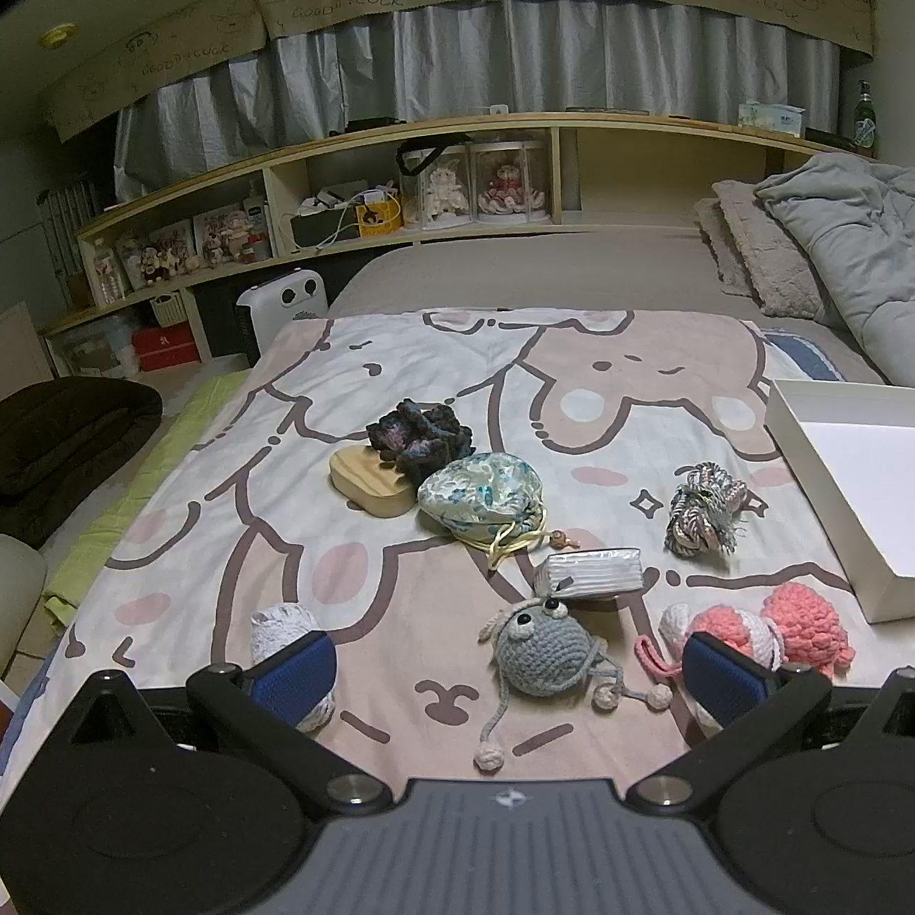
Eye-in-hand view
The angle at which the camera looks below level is 35°.
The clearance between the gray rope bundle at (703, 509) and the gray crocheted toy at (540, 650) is 11 centimetres.
